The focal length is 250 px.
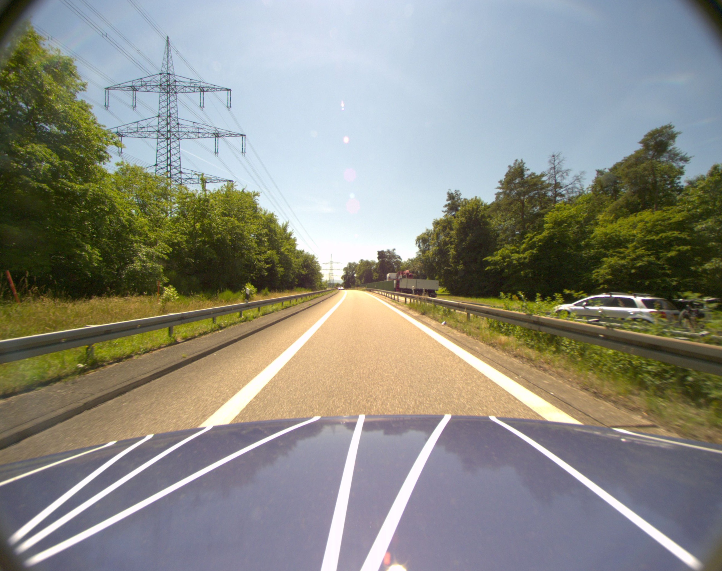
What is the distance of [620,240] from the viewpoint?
23.9 m

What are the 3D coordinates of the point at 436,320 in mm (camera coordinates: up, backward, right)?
(-1291, -10339, 3036)

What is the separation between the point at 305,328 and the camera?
1009 cm

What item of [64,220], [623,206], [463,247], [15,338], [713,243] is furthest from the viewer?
[463,247]

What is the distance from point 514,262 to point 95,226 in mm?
35018

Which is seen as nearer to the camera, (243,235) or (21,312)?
(21,312)

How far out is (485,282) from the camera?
33795 mm

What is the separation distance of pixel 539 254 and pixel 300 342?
3503cm

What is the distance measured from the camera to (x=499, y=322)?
627cm

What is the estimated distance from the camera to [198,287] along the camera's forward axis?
61.5 feet

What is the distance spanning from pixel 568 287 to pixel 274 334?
115 feet

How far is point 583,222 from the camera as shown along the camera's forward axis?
30265 millimetres

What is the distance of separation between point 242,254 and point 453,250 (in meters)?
28.7

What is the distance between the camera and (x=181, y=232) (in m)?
19.0

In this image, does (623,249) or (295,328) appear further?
(623,249)

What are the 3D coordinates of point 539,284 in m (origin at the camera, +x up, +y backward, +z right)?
(0.45, -29.36, 20.48)

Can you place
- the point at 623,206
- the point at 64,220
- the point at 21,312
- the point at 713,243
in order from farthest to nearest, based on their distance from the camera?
the point at 623,206 > the point at 713,243 > the point at 64,220 > the point at 21,312

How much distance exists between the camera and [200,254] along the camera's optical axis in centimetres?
2100

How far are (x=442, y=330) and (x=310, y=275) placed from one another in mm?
51157

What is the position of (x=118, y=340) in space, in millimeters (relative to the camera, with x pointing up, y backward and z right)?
(-996, -4890, -4697)

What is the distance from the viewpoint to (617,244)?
25.1 m

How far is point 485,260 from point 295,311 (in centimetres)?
3039

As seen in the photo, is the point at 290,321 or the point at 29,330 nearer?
the point at 29,330
